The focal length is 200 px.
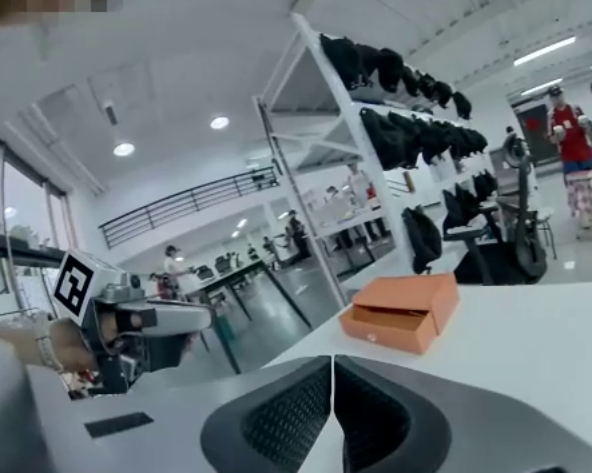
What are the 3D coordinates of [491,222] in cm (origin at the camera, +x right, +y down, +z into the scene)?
(130.7, -12.3, 98.7)

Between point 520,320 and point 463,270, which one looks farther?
point 463,270

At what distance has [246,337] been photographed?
7.009 ft

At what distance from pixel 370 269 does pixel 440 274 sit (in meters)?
0.922

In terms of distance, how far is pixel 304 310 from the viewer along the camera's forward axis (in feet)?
7.195

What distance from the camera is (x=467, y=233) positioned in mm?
825

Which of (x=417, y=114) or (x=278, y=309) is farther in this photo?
(x=278, y=309)

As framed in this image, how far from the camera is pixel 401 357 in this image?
0.320 metres

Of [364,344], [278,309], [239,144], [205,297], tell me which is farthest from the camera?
[239,144]

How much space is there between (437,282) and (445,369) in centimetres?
20.3

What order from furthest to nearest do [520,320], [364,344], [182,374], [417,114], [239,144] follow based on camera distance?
[239,144], [182,374], [417,114], [364,344], [520,320]

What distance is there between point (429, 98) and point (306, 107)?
0.844 meters

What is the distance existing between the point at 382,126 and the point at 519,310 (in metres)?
0.692

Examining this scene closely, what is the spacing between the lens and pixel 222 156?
20.099 ft

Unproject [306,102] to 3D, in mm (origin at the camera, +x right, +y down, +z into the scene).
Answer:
(40, -882, 1217)

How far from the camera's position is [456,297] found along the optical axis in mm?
366

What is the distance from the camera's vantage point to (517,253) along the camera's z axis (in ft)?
2.078

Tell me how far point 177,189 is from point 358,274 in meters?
5.906

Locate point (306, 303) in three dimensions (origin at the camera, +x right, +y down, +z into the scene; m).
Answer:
(0.112, 0.808, 2.354)

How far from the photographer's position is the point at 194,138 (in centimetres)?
554.3

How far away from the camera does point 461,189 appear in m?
0.916

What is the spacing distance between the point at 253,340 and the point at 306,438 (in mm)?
2200

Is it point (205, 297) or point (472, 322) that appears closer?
point (472, 322)
